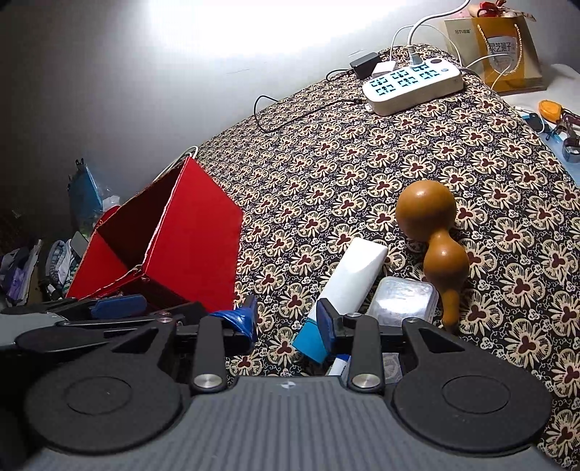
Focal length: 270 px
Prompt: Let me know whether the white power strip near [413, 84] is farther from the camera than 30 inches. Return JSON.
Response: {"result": false}

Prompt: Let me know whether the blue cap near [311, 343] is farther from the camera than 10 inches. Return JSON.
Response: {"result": false}

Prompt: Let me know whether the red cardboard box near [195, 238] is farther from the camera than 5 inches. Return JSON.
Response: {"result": true}

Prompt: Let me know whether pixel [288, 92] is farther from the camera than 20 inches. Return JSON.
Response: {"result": true}

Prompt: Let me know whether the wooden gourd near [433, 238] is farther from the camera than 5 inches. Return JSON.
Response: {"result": true}

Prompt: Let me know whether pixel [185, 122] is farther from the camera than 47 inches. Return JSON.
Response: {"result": false}

